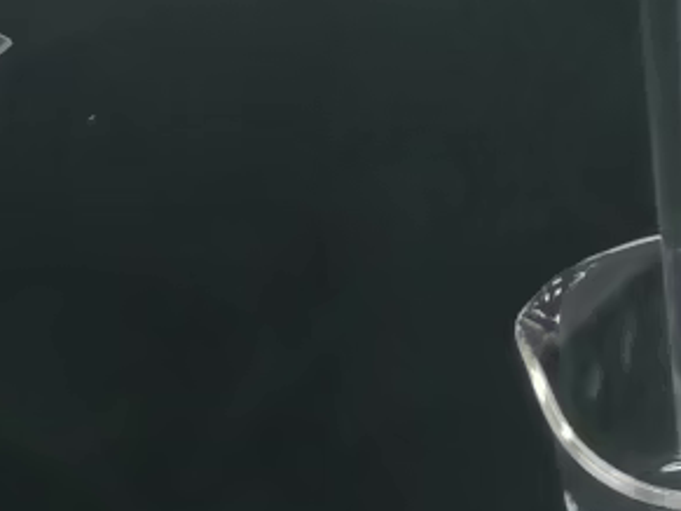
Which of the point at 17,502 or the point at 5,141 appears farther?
the point at 5,141

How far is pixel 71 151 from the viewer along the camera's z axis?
0.52 m

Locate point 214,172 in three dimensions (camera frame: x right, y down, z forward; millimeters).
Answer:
(-44, -29, 501)

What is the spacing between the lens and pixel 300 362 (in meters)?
0.45

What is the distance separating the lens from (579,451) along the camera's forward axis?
0.30m

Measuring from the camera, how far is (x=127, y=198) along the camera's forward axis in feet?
1.65

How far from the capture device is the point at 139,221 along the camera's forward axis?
1.621 ft

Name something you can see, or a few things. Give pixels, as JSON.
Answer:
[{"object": "glass rod", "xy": [668, 22]}]

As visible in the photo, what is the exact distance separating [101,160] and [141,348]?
0.284 ft

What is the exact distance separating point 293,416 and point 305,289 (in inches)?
1.84

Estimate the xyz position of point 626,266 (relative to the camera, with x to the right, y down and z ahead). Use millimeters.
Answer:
(66, 3, 329)

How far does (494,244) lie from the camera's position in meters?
0.46

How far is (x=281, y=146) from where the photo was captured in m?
0.50

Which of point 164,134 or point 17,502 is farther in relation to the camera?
point 164,134

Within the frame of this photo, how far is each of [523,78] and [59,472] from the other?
204 mm

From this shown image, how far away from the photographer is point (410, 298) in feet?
1.48

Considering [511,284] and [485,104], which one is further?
[485,104]

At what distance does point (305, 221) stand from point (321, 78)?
6.7 cm
